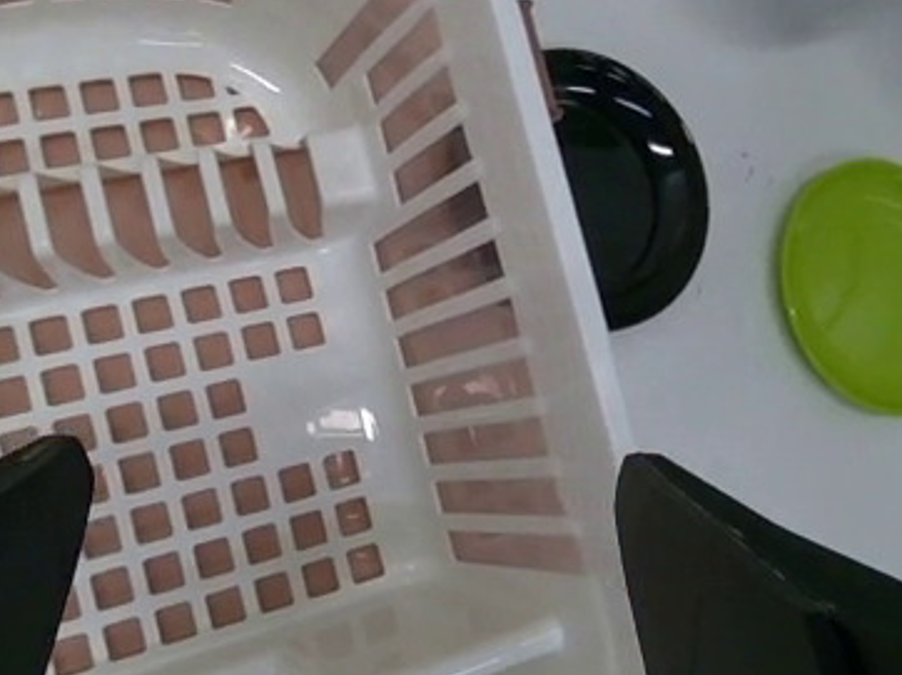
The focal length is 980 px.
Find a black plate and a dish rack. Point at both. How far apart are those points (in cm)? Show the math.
Black plate: at (631, 165), depth ~ 52.1 cm
Dish rack: at (150, 28), depth ~ 43.8 cm
Gap across the image ~ 24.1 cm
Depth gap = 52.1 - 43.8 = 8.3 cm
Straight-line distance = sqrt(gap across the image**2 + depth gap**2) = sqrt(24.1**2 + 8.3**2) = 25.5 cm
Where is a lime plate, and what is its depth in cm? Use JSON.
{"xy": [880, 270], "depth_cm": 57.3}
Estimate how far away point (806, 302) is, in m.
0.55
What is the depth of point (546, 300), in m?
0.33
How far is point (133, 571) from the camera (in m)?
0.41
